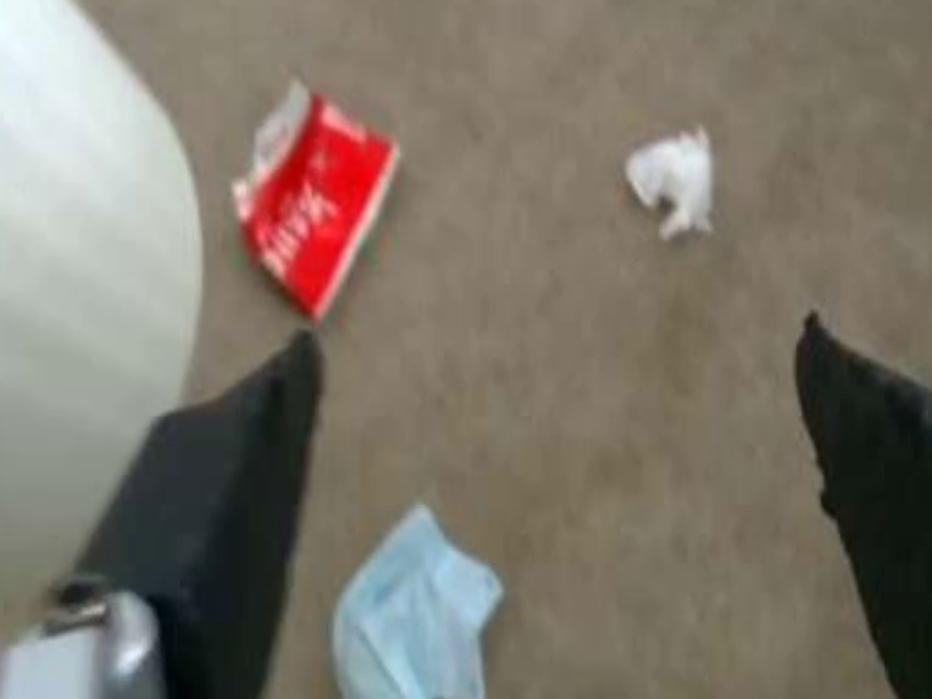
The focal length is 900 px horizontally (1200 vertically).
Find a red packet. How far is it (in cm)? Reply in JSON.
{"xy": [314, 199], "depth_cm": 71.9}
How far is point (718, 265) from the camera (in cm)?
77.4
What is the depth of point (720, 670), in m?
0.580
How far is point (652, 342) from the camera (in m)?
0.720
